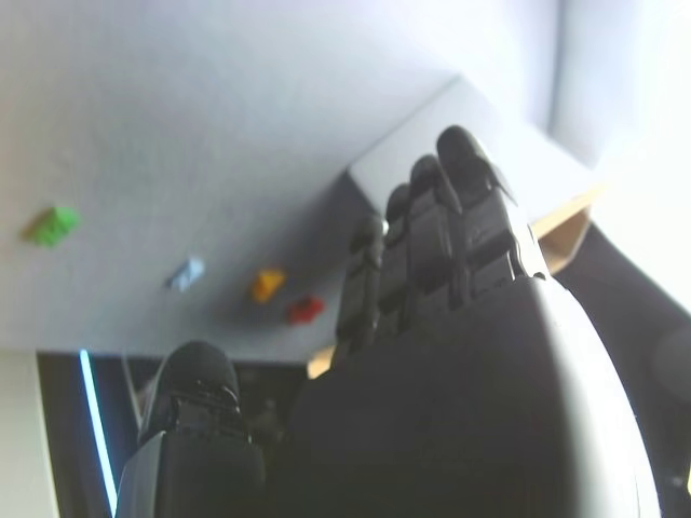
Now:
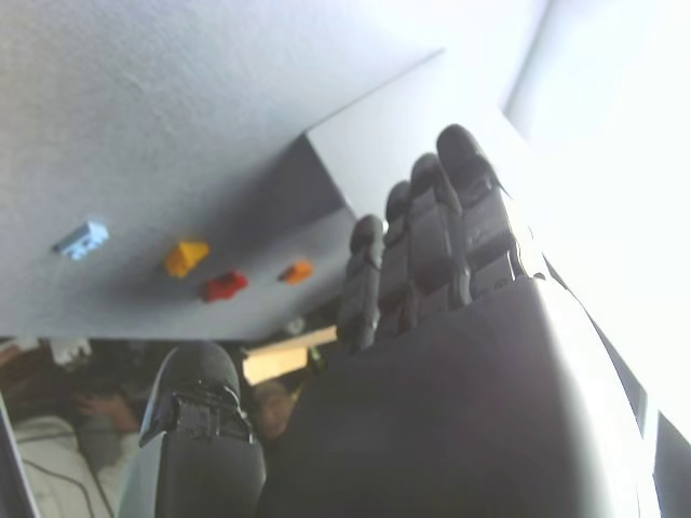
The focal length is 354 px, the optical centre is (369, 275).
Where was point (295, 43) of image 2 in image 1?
[324, 97]
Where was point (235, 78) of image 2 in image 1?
[282, 133]
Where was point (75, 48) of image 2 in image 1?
[164, 131]
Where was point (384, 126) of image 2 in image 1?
[415, 150]
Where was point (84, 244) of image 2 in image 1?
[187, 276]
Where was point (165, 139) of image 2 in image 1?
[236, 188]
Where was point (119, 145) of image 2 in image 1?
[203, 197]
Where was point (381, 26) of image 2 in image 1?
[397, 67]
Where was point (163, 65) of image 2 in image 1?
[226, 132]
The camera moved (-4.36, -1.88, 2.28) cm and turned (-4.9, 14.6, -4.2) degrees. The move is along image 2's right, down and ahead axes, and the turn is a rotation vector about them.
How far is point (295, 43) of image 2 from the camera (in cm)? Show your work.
Match in image 1: (324, 97)
Lens distortion: small
Without the rotation = (324, 97) rotated by (4.9, -14.6, 4.2) degrees = (239, 37)
Parallax in x = 239 - 295 = -56 px
Pixels from centre = 239 - 369 = -130 px
Depth = (focal length · move right - pixels from centre · move ahead) / parallax = (354 · (-4.36) - (-130) · 2.28) / (-56) = (-1543.44 - (-296.4)) / (-56) = -1247.04 / (-56) = 22.3 cm
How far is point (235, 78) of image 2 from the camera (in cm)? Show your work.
Match in image 1: (282, 133)
Lens distortion: small
Without the rotation = (282, 133) rotated by (4.9, -14.6, 4.2) degrees = (185, 69)
Parallax in x = 185 - 235 = -50 px
Pixels from centre = 185 - 369 = -184 px
Depth = (focal length · move right - pixels from centre · move ahead) / parallax = (354 · (-4.36) - (-184) · 2.28) / (-50) = (-1543.44 - (-419.52)) / (-50) = -1123.92 / (-50) = 22.5 cm
